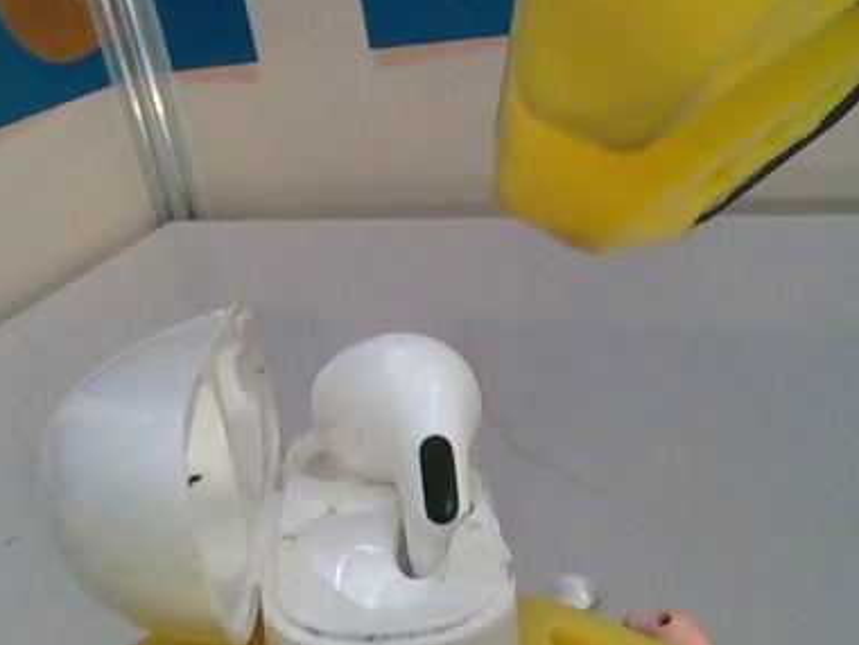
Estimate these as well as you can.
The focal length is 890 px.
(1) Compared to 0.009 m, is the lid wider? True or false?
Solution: true
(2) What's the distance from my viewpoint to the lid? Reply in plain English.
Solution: Looks like 0.06 m.
